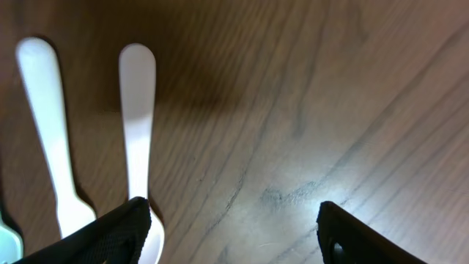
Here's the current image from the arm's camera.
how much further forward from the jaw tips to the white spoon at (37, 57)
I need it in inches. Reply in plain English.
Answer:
The approach depth from the fingertips to the white spoon at (37, 57) is about 3.3 inches.
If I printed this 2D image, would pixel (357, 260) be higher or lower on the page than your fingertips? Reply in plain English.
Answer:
Pixel (357, 260) is lower in the 2D image.
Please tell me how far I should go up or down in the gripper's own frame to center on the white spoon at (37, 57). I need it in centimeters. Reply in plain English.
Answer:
For the arm to point straight at the white spoon at (37, 57), its up/down shift in the gripper frame is 5.1 centimeters up.
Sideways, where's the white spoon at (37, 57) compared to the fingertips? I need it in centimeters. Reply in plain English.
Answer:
The lateral offset of the white spoon at (37, 57) from the gripper fingertips is 12.6 centimeters left.
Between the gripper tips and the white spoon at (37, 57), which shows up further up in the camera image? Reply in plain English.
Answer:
The white spoon at (37, 57) is further up in the camera image.
